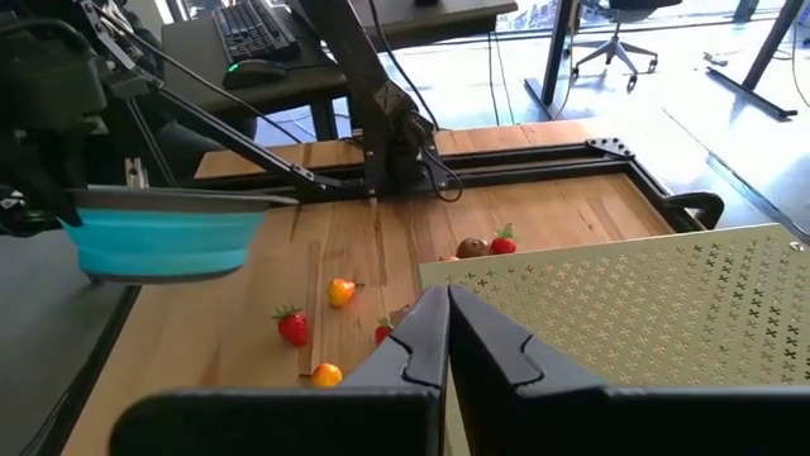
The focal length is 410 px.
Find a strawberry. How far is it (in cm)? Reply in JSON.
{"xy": [291, 318], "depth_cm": 44.8}
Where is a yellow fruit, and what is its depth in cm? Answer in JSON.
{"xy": [327, 375], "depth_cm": 40.0}
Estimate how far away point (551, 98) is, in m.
2.580
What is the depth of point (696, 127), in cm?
239.7
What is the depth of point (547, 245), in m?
0.554
